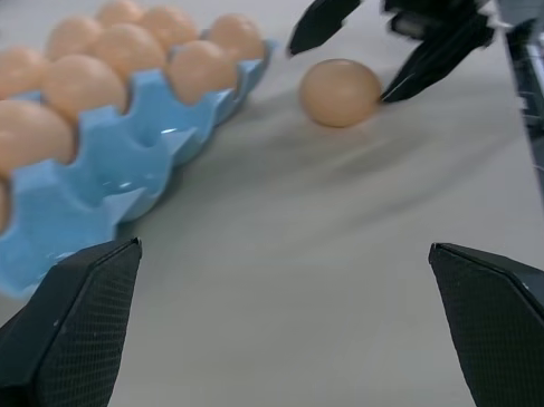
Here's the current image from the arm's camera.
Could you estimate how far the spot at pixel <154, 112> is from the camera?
23.2 cm
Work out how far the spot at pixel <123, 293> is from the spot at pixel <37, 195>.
11.2 cm
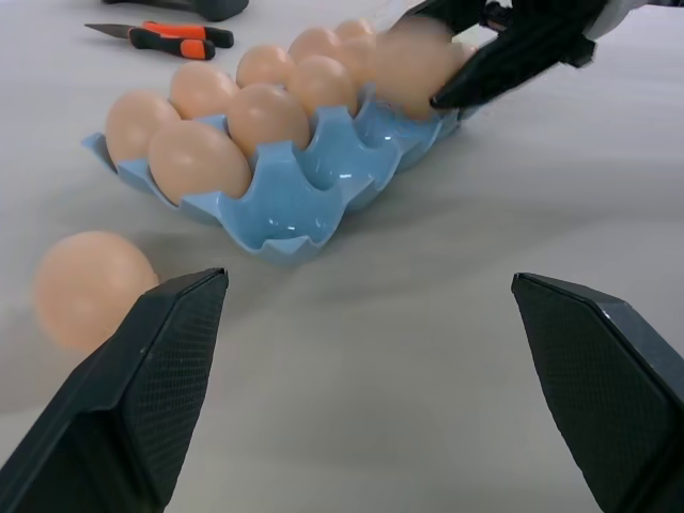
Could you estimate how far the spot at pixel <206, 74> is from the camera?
22.5 cm
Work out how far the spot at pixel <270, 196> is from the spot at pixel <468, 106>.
11.1 cm
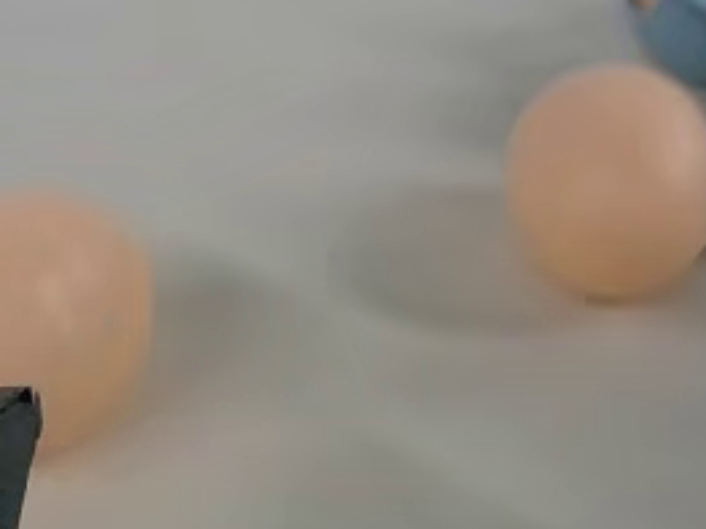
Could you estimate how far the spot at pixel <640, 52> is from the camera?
29.9 cm
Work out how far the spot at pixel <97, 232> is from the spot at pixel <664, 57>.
16.2 cm
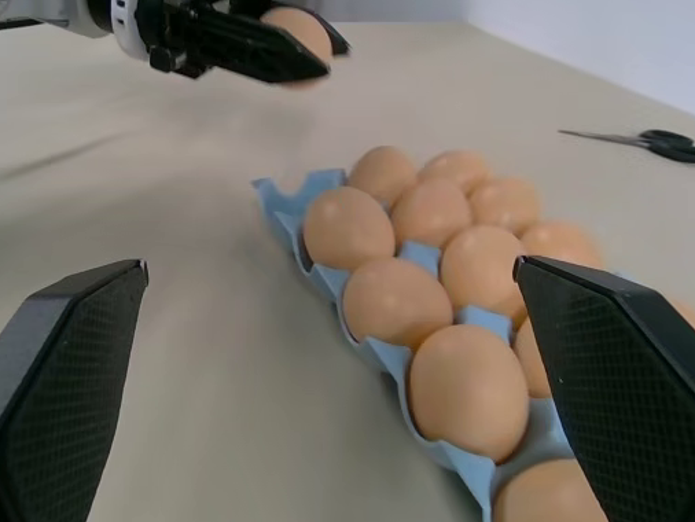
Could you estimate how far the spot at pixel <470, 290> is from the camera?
23.5 cm
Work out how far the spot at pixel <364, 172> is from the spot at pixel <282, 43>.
8.7 cm
